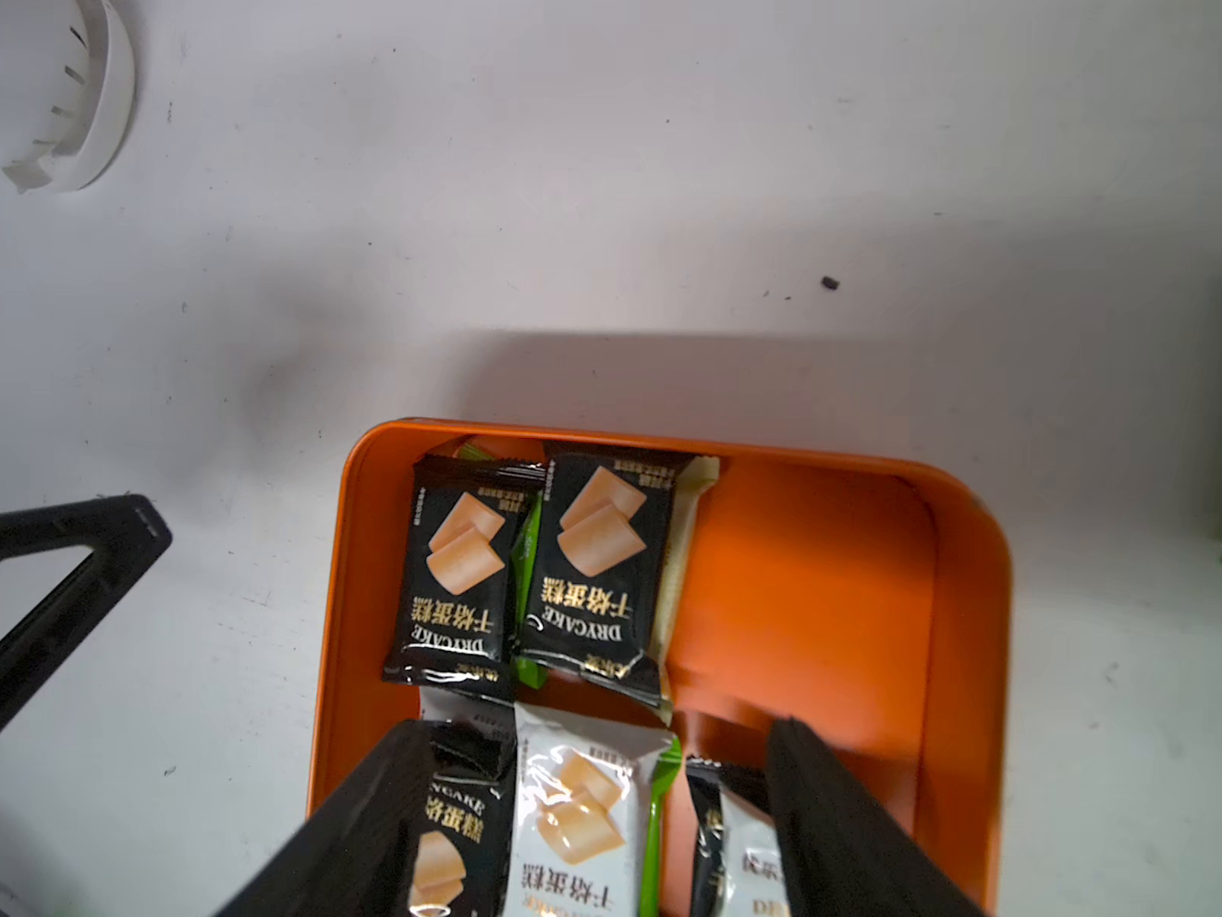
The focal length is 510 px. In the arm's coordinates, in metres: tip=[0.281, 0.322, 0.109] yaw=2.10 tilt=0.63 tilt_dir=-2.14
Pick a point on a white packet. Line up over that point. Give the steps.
White packet: at (584, 762)
Spot straight below the gripper: (668, 642)
Error right in the image ≈ -0.024 m
Error up in the image ≈ -0.033 m
Image right, in the arm's axes = (cos(yaw), sin(yaw)) = (cos(2.10), sin(2.10)) = (-0.505, 0.863)
Image up, in the arm's axes = (-sin(yaw), cos(yaw)) = (-0.863, -0.505)
Move = error right × image right + error up × image up = -0.024 × (-0.505, 0.863) + (-0.033) × (-0.863, -0.505) = (0.041, -0.004) m
Target = tip + move = (0.281, 0.322) + (0.041, -0.004) = (0.322, 0.318) m
Length of the move = √(0.041² + (-0.004)²) = 0.041 m
Lined up before moving (within 0.02 m)? 0.041 ≥ 0.02, so no
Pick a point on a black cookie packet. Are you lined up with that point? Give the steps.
Black cookie packet: at (706, 772)
Spot straight below the gripper: (668, 642)
Error right in the image ≈ 0.012 m
Error up in the image ≈ -0.036 m
Image right, in the arm's axes = (cos(yaw), sin(yaw)) = (cos(2.10), sin(2.10)) = (-0.505, 0.863)
Image up, in the arm's axes = (-sin(yaw), cos(yaw)) = (-0.863, -0.505)
Move = error right × image right + error up × image up = 0.012 × (-0.505, 0.863) + (-0.036) × (-0.863, -0.505) = (0.025, 0.029) m
Target = tip + move = (0.281, 0.322) + (0.025, 0.029) = (0.306, 0.351) m
Length of the move = √(0.025² + 0.029²) = 0.038 m
Lined up (within 0.02 m)? 0.038 ≥ 0.02, so no
